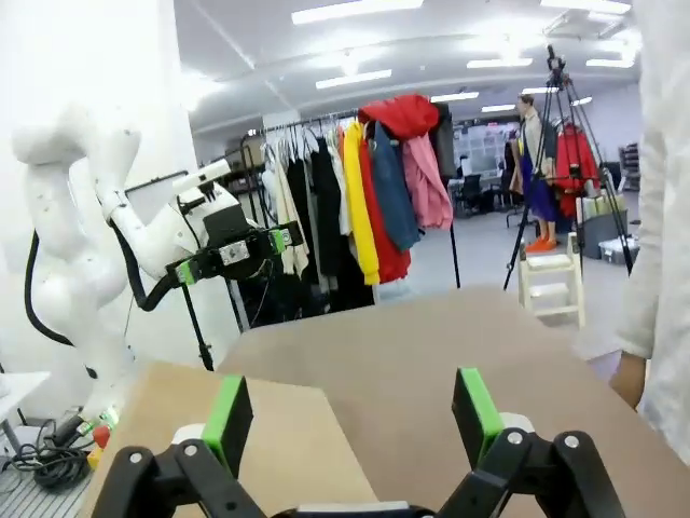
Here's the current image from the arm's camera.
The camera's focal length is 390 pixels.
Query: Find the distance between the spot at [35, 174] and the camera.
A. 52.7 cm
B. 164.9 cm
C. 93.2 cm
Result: A. 52.7 cm
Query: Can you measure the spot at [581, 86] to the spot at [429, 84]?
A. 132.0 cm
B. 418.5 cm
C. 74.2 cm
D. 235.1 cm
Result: D. 235.1 cm
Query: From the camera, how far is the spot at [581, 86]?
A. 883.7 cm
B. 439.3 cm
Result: B. 439.3 cm
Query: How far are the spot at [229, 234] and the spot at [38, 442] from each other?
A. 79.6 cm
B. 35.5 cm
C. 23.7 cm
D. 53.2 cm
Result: A. 79.6 cm
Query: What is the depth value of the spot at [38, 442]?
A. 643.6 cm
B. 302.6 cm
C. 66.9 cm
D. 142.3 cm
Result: C. 66.9 cm
